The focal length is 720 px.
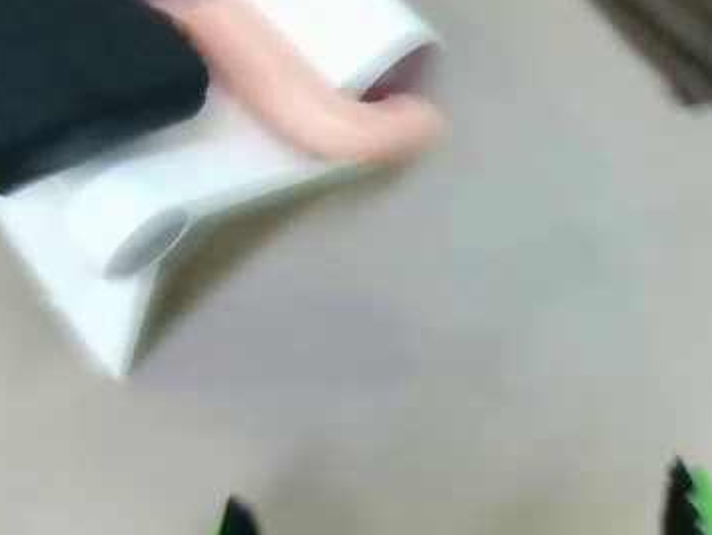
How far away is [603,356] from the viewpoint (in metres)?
0.229

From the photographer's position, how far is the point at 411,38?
19.1 centimetres

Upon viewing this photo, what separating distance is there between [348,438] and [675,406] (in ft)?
0.368

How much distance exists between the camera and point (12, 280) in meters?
0.252

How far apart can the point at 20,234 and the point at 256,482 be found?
0.123 meters

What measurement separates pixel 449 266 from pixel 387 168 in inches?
1.56

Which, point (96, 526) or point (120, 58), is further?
point (96, 526)

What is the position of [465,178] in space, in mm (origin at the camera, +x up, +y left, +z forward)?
(30, -37, 240)

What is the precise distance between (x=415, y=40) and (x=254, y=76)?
4.7 cm

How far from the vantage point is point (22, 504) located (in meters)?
0.241

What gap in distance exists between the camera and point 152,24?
0.148 metres

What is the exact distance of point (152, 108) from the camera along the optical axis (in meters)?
0.141

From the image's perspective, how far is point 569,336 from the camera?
9.09 inches

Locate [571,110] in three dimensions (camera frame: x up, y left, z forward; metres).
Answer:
(0.056, -0.074, 0.240)

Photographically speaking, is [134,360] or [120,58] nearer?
[120,58]

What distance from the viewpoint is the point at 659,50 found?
0.236 metres
